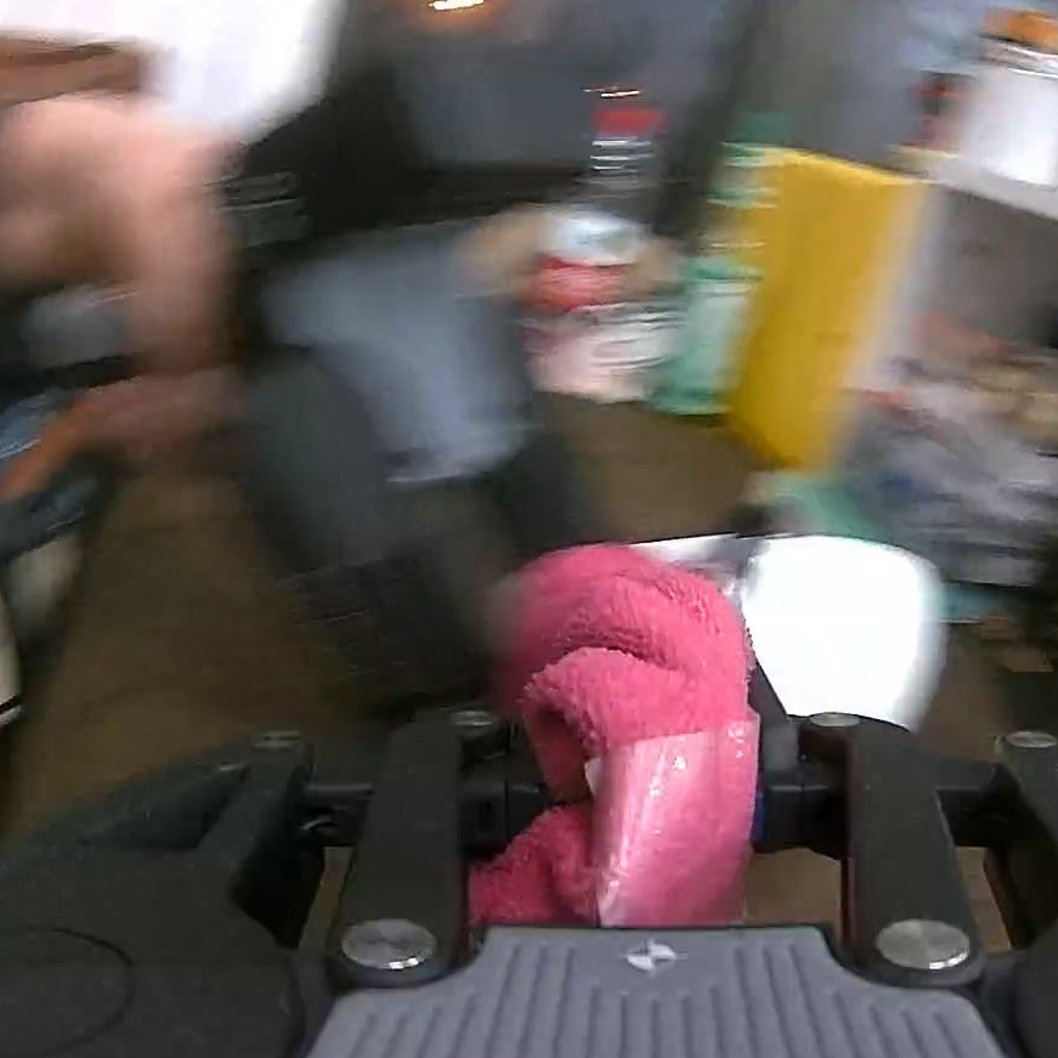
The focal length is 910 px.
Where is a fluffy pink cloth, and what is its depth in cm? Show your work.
Position in the image: (623, 674)
Endpoints: (527, 732), (755, 759)
Size in pixels = √((755 - 527)² + (759 - 732)²) = 230 px
True size ≈ 2.6 cm
Depth = focal length × true size / size in pixels = 910 × 2.6 / 230 = 10.3 cm
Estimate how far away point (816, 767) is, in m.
0.100
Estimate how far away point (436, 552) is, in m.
0.191
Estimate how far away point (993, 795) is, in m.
0.087
